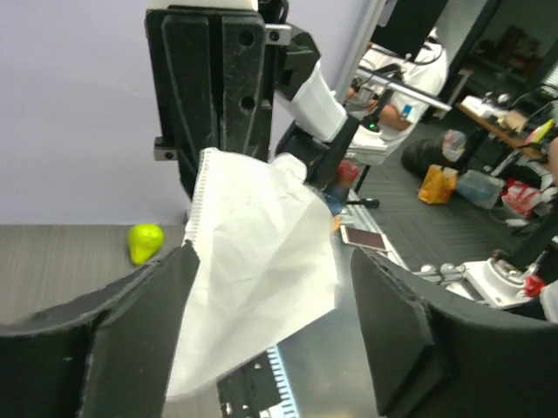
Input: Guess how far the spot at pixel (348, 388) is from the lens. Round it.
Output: 66 cm
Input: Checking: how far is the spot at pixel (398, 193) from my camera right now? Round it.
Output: 307 cm
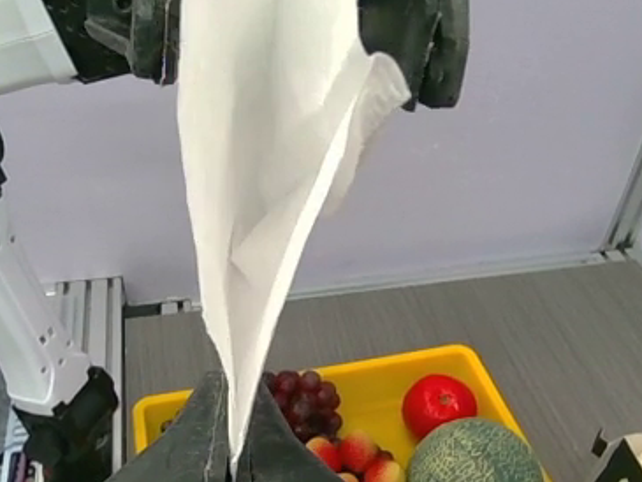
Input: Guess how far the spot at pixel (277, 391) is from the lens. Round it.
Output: 65 cm
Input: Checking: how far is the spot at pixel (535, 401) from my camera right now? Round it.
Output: 79 cm
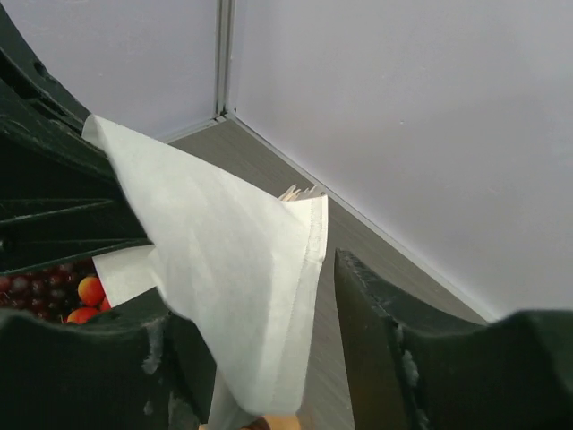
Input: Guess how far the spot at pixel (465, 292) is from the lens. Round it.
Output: 70 cm
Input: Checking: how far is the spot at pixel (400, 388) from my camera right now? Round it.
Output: 7 cm
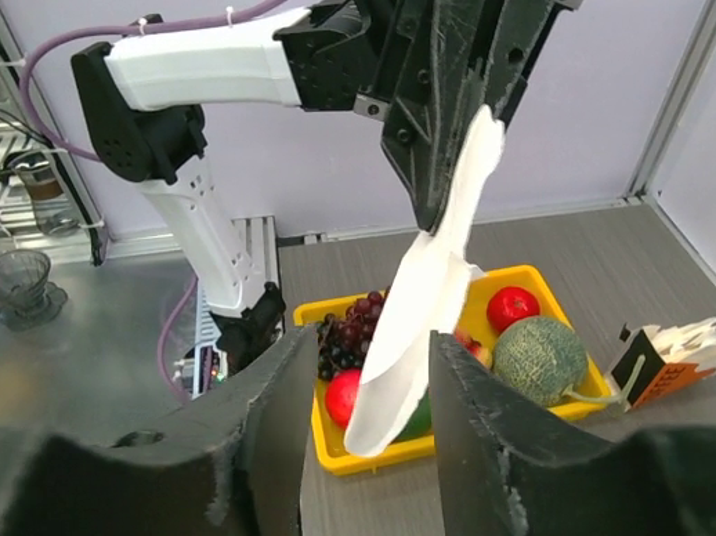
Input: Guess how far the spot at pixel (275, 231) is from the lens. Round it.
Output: 100 cm
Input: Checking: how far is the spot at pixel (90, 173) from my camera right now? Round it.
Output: 86 cm
